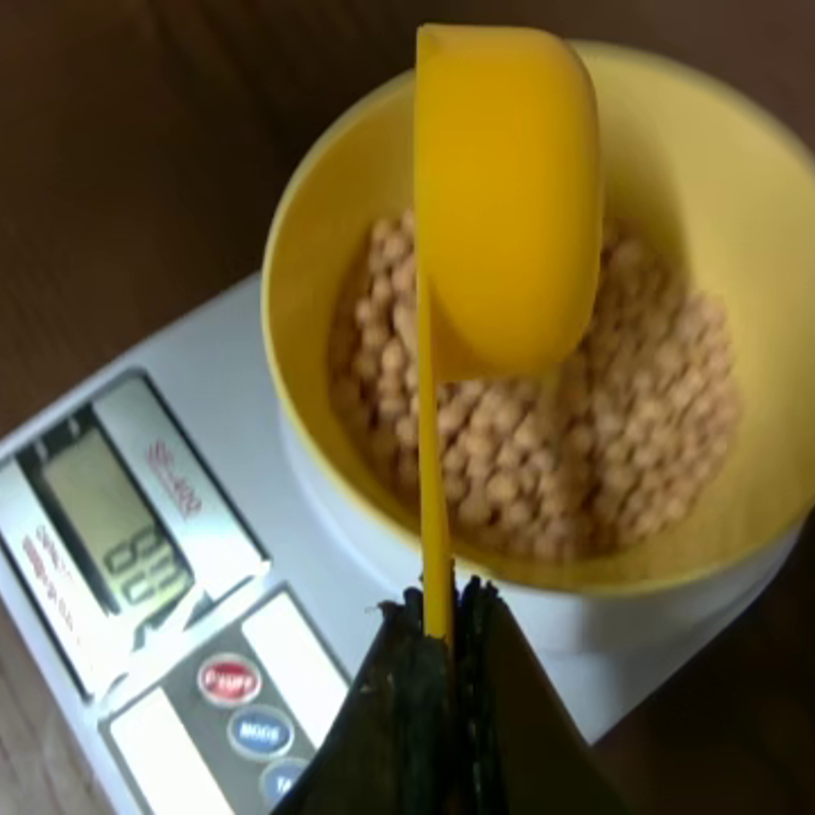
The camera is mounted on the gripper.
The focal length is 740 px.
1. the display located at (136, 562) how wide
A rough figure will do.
19 mm
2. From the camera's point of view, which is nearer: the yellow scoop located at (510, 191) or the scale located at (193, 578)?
the yellow scoop
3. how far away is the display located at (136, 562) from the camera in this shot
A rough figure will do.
185 mm
